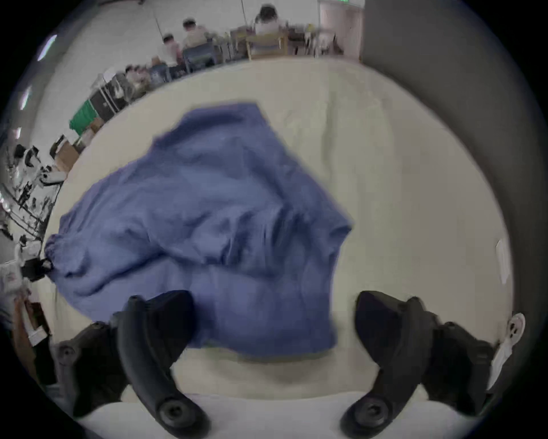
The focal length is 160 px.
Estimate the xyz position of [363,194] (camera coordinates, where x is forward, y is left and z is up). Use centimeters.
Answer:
(13.8, -8.5, 2.4)

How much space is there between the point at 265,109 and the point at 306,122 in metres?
0.08

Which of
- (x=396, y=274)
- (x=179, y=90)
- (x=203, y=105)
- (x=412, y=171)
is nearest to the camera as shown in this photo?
(x=396, y=274)

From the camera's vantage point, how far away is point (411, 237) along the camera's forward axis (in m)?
0.12

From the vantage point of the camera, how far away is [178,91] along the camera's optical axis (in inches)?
14.49

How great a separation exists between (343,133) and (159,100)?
1.965 feet

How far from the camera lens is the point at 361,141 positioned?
0.565ft

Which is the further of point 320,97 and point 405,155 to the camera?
point 320,97

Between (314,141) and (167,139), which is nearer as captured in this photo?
(314,141)

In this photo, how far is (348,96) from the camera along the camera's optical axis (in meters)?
0.24

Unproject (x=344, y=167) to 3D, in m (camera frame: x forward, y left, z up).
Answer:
(0.154, -0.073, 0.054)

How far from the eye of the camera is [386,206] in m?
0.13

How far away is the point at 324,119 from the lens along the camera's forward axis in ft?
0.65

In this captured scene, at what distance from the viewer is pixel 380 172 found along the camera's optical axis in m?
0.15

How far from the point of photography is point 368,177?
147 mm

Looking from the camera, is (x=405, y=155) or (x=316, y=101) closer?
(x=405, y=155)

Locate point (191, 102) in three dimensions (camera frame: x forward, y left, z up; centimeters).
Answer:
(28.2, 19.2, 27.2)

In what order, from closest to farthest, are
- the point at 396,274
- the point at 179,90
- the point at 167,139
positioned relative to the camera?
the point at 396,274, the point at 167,139, the point at 179,90

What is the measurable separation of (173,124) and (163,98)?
33.0 centimetres

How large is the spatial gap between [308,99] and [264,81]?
0.521 feet

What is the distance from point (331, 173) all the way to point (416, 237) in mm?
109

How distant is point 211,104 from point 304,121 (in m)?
0.20

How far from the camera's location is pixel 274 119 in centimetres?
20.4
